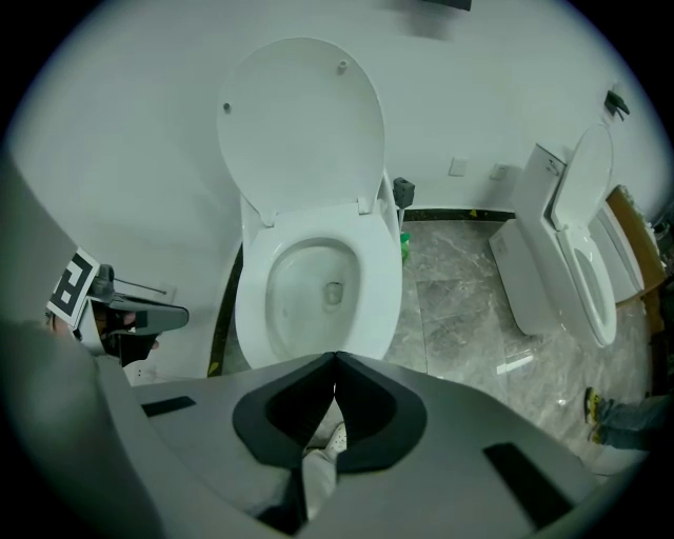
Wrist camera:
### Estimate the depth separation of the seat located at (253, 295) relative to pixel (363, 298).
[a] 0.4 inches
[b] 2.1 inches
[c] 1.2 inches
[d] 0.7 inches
[b] 2.1 inches

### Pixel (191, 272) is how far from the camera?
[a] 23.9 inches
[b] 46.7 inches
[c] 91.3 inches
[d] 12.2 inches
[a] 23.9 inches

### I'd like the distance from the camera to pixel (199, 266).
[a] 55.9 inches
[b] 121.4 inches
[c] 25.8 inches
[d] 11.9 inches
[c] 25.8 inches

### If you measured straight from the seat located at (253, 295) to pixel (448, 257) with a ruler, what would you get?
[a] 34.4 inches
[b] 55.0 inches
[a] 34.4 inches

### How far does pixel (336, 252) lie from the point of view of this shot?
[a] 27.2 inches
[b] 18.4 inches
[b] 18.4 inches

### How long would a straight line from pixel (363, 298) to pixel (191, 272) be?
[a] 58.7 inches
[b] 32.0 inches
[b] 32.0 inches

